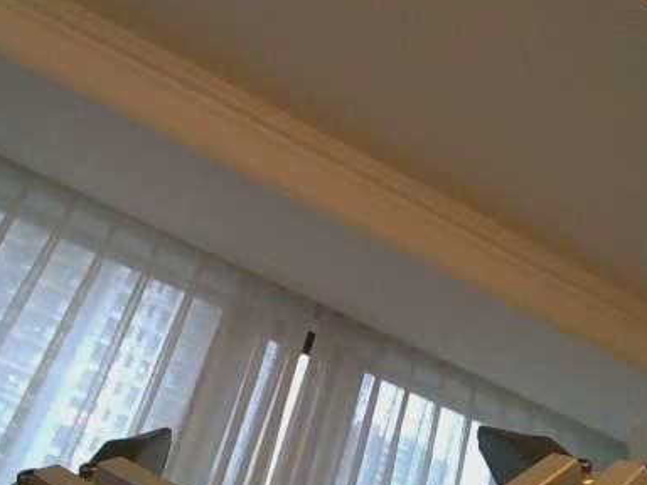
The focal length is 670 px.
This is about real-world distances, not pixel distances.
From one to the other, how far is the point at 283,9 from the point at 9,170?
1493 millimetres

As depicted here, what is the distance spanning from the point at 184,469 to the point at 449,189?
1.434m

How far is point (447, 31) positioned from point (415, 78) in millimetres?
184

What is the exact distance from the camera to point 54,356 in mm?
2431

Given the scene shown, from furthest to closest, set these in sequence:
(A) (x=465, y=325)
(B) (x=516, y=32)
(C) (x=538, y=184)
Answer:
(A) (x=465, y=325)
(C) (x=538, y=184)
(B) (x=516, y=32)

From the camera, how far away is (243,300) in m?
2.847

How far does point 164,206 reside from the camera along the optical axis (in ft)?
7.727

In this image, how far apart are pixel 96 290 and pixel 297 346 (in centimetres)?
88.1

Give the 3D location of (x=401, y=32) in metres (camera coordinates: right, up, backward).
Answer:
(0.188, 0.511, -1.663)

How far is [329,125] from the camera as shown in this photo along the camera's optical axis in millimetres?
2054

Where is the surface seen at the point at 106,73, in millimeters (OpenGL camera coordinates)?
(-632, 492, -1931)

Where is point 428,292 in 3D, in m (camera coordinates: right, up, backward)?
(0.361, -0.173, -2.314)

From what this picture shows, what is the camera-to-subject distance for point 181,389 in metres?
2.591

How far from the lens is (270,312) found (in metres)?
2.882

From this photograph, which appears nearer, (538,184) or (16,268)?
(538,184)

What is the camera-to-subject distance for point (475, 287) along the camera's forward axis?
2.192 metres

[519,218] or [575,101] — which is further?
[519,218]

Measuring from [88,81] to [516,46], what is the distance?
3.824 ft

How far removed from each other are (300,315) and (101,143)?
1214 mm

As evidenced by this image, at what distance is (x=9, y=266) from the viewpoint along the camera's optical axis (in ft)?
8.130

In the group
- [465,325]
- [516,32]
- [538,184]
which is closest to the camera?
[516,32]

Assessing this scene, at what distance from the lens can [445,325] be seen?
8.271 ft
